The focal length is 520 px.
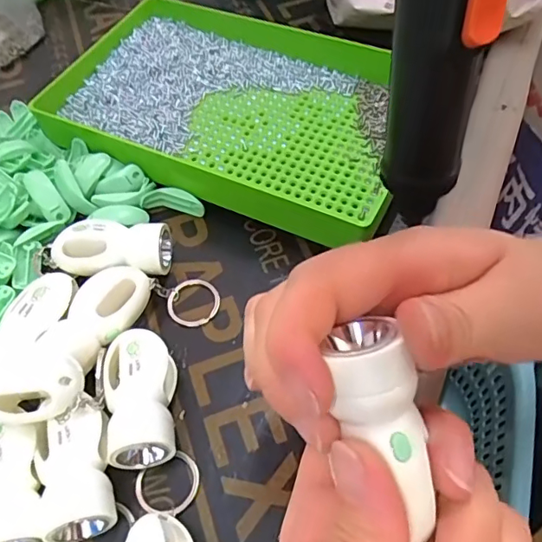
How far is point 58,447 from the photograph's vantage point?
9.05 inches

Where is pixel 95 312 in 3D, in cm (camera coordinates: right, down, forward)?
(-9.0, 2.1, 26.8)

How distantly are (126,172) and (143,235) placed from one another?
0.05 m

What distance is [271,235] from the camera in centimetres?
32.1

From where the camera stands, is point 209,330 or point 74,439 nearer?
point 74,439

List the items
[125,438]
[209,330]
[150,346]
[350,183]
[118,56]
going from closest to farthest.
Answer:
1. [125,438]
2. [150,346]
3. [209,330]
4. [350,183]
5. [118,56]

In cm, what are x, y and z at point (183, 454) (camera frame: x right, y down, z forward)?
(-4.2, 8.9, 25.3)

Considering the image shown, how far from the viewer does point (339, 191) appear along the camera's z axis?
0.32 meters

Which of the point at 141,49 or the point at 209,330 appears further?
the point at 141,49

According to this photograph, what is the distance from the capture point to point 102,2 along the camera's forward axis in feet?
1.58

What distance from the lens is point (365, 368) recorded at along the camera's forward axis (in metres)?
0.14

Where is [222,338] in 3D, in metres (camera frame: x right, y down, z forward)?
(-0.027, 0.037, 0.288)

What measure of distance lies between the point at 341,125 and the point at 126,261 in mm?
171

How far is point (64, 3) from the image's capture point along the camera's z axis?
1.582 feet

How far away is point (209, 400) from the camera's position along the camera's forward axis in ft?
0.88

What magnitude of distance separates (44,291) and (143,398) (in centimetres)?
8.7

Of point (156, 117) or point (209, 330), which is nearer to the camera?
point (209, 330)

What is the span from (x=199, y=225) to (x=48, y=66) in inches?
9.05

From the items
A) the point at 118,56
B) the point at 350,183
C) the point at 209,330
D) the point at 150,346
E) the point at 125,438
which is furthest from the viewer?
the point at 118,56

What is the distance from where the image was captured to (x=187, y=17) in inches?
15.88

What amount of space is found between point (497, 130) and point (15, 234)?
1.048ft

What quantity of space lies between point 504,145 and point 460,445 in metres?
0.26

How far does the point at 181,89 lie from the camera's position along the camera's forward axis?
37.3 centimetres
